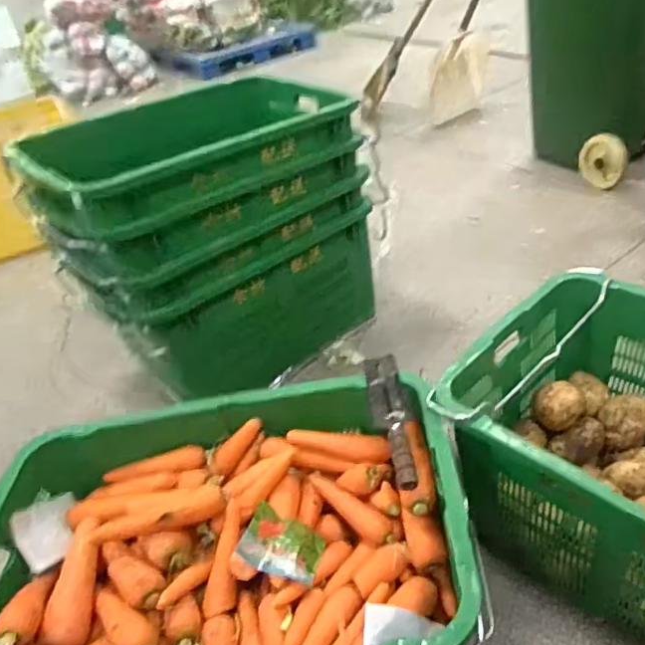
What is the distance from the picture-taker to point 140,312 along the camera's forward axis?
1295 millimetres

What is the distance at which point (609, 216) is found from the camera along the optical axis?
1901 millimetres

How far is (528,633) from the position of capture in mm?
904

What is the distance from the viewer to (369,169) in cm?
151.6

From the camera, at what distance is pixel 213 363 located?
4.797 feet

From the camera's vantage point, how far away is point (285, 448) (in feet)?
3.287

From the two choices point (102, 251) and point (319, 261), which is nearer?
point (102, 251)

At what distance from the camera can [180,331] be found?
1366mm

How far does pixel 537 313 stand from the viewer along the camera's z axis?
1.054 metres

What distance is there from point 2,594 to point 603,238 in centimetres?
182.7

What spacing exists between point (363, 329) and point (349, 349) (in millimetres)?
86

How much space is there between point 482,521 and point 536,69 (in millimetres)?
2000

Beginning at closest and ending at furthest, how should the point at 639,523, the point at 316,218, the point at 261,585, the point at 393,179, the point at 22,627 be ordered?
the point at 639,523 < the point at 22,627 < the point at 261,585 < the point at 316,218 < the point at 393,179

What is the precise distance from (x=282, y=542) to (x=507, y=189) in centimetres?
186.9

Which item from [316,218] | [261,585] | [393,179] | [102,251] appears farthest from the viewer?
[393,179]

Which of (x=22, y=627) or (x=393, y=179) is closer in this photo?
(x=22, y=627)

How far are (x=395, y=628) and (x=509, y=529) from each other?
302mm

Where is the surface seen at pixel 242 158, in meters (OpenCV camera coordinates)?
(-0.151, -0.331, 1.281)

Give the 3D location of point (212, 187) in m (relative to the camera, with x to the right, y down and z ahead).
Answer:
(-0.207, -0.264, 1.252)

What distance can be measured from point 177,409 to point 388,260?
3.357ft

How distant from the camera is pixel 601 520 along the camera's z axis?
0.737 meters

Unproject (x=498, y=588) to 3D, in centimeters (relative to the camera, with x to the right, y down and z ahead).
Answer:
(32.1, 48.9, 97.3)

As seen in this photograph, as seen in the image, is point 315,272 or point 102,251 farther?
point 315,272
